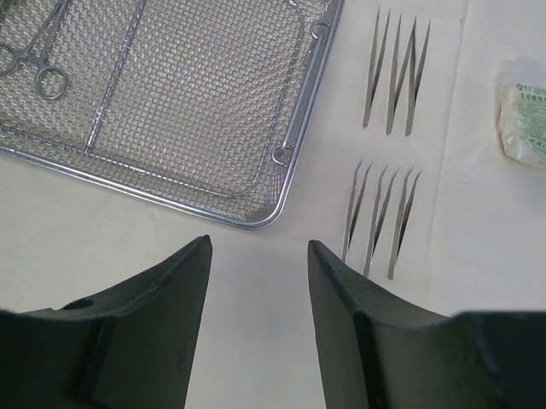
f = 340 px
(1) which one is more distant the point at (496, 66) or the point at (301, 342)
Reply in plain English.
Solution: The point at (496, 66) is the more distant one.
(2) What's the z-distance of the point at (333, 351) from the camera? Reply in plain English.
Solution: Roughly 9.0 cm from the viewpoint.
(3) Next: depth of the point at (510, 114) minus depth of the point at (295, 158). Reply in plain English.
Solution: Around 10.2 cm deeper.
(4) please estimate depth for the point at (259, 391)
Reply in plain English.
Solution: That's 32.2 cm.
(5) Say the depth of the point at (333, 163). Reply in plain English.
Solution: 34.0 cm from the camera.
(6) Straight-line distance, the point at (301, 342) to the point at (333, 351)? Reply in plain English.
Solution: Around 26.0 cm.
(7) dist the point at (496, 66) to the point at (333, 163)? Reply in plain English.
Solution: ~23.3 cm
